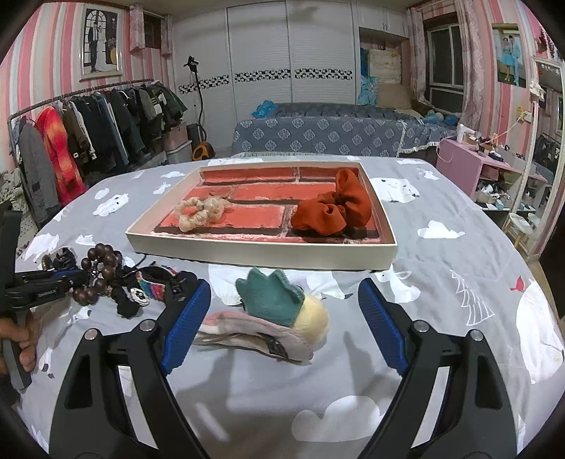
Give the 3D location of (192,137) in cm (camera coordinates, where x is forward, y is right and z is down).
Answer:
(299.5, -139.4, -136.0)

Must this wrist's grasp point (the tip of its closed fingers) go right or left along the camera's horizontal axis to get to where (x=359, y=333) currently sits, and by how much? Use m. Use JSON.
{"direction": "right", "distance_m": 0.062}

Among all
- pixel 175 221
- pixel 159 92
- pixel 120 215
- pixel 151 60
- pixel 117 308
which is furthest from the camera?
pixel 151 60

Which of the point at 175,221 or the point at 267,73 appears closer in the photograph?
the point at 175,221

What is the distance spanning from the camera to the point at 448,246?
8.60 inches

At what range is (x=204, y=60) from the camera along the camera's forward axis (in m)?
2.610

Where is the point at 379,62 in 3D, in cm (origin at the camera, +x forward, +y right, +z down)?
(255.8, 158.7, -265.0)

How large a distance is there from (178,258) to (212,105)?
3.605 metres

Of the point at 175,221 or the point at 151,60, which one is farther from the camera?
the point at 151,60

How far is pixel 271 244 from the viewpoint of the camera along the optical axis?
0.676 feet

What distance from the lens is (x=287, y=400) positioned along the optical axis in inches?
4.47

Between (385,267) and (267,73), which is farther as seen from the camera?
(267,73)

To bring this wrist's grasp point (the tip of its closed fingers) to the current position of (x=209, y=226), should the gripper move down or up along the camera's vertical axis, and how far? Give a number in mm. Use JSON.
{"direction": "up", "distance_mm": 34}

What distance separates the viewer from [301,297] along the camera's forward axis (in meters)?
0.127

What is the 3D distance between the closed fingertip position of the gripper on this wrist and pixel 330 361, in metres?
0.074

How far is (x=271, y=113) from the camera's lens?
2.501 metres

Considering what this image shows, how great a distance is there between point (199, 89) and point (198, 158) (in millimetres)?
1092

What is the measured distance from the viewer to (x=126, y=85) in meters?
1.518

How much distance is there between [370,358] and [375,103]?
373.0cm

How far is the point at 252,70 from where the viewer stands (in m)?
2.749

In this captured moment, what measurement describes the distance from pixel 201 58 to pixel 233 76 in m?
0.687

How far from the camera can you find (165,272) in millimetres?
202

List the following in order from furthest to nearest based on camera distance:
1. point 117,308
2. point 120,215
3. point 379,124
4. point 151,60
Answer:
1. point 151,60
2. point 379,124
3. point 120,215
4. point 117,308

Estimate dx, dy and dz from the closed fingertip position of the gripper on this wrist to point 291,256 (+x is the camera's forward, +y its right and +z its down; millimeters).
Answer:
(83, 8, -5)

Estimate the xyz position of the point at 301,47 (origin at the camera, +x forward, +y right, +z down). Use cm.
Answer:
(250.2, 29.4, -269.8)

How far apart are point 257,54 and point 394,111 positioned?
7.356 ft

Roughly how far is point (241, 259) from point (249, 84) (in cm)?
351.0
